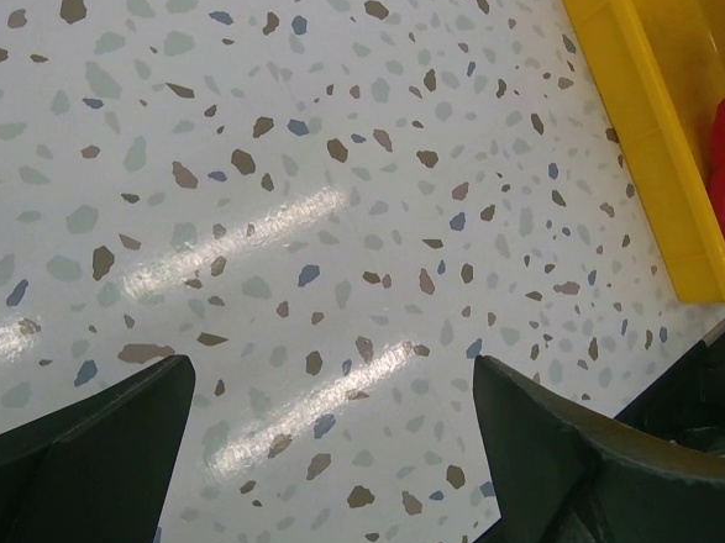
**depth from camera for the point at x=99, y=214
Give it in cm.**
About 28.8 centimetres

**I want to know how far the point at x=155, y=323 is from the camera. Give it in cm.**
About 29.1 centimetres

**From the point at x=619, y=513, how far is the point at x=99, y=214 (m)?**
About 0.303 metres

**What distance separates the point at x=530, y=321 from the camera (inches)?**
About 16.0 inches

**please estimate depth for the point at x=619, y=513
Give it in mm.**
About 67 millimetres

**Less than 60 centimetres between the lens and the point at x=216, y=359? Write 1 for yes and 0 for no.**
1

